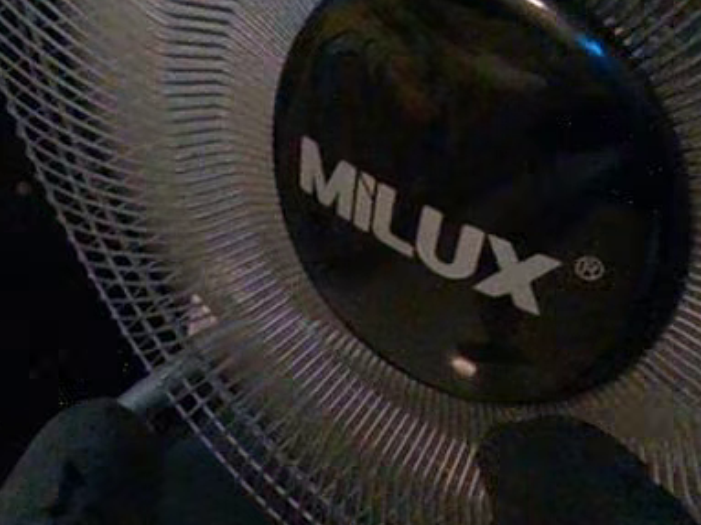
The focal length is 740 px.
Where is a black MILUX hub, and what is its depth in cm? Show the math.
Location: (484, 176)
Edge pixels: (290, 52), (665, 323)
Span in the image = sqrt((665 - 290)^2 + (323 - 52)^2) = 463 px
Physical span ≈ 9.1 cm
Distance = focal length * physical span / span in the image = 740 * 9.1 / 463 = 14.5 cm
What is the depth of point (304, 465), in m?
0.306
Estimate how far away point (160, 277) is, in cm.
30.3
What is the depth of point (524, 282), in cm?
14.5
